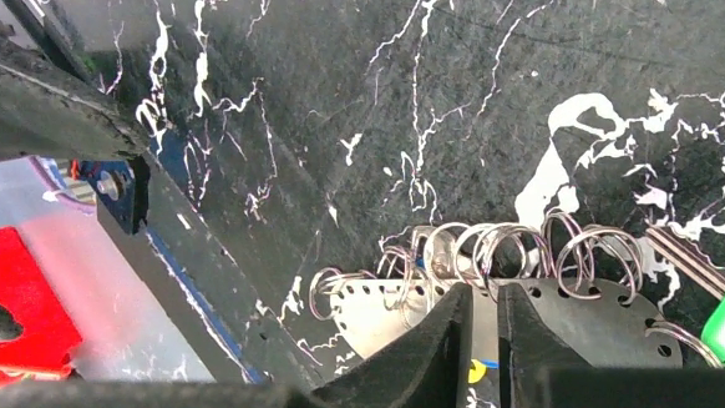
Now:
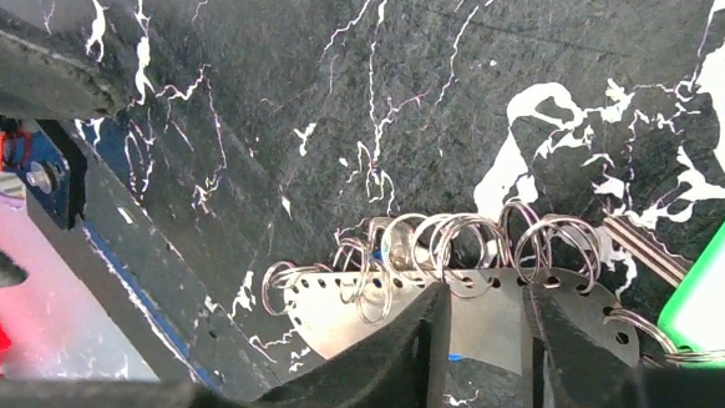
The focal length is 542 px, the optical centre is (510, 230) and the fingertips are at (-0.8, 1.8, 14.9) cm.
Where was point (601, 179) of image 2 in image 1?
[643, 189]
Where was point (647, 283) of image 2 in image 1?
[690, 295]
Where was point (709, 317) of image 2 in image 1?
out of view
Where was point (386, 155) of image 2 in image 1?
[429, 165]
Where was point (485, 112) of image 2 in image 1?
[526, 123]
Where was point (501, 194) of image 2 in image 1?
[542, 203]
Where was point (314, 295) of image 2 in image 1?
[359, 301]
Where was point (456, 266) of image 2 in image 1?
[497, 275]
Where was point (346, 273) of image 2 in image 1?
[390, 280]
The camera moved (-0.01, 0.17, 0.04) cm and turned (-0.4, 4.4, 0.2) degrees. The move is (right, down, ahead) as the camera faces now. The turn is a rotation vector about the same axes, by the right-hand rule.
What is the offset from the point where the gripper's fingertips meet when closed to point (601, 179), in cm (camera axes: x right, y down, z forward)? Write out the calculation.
Match in image 1: (643, 189)
Lens distortion: small
Corrected for the turn = (643, 189) rotated by (0.4, -4.4, -0.2) degrees = (600, 185)
Shift in y = 185 - 179 = 6 px, too small to triangulate
Depth ≈ 14.2 cm
Right of the camera = (x - centre x) × depth / focal length = (601 - 510) × 14.2 / 542 = 2.4 cm
Down from the camera = (y - centre y) × depth / focal length = (179 - 230) × 14.2 / 542 = -1.3 cm
Offset = (right, down, depth) - fingertips = (2.4, -1.3, 14.2) - (-0.8, 1.8, 14.9) = (3.2, -3.1, -0.7) cm
Is that point where the fingertips would close? no
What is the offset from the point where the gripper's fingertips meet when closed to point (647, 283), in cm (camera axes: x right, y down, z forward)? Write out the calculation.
Match in image 1: (690, 295)
Lens distortion: small
Corrected for the turn = (690, 295) rotated by (0.4, -4.4, -0.2) degrees = (645, 289)
Shift in y = 289 - 283 = 6 px, too small to triangulate
Depth ≈ 14.6 cm
Right of the camera = (x - centre x) × depth / focal length = (647 - 510) × 14.6 / 542 = 3.7 cm
Down from the camera = (y - centre y) × depth / focal length = (283 - 230) × 14.6 / 542 = 1.4 cm
Offset = (right, down, depth) - fingertips = (3.7, 1.4, 14.6) - (-0.8, 1.8, 14.9) = (4.5, -0.4, -0.3) cm
Is that point where the fingertips would close? maybe
